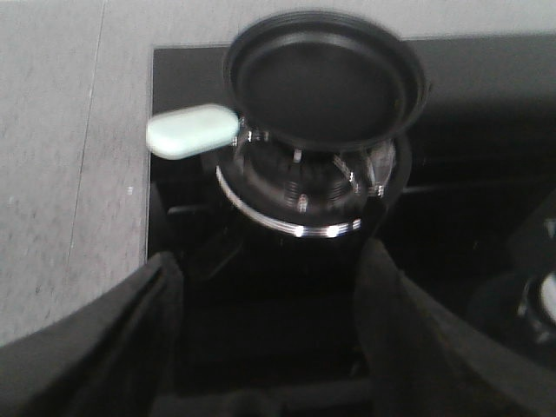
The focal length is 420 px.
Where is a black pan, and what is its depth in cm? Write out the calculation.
Position in the image: (323, 80)
Opposite edges: (225, 81), (426, 81)
Size in pixels = 426 - 225 = 201 px
Actual size ≈ 16.0 cm
Depth = focal length × actual size / size in pixels = 420 × 16.0 / 201 = 33.4 cm
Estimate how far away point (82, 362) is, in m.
0.068
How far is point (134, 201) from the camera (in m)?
0.370
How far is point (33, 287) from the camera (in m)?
0.325
